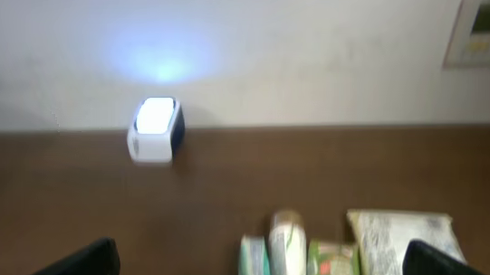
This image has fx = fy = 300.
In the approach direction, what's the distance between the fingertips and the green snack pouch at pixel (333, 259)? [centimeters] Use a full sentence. The forward offset of the green snack pouch at pixel (333, 259) from the gripper's fingertips along the approach axis is 18.0 cm.
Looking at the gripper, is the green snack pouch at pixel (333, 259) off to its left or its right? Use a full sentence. The side of the gripper that the green snack pouch at pixel (333, 259) is on is the right.
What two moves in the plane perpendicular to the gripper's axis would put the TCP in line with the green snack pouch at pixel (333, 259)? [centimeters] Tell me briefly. Go 8.3 cm to the right and 18.6 cm down.
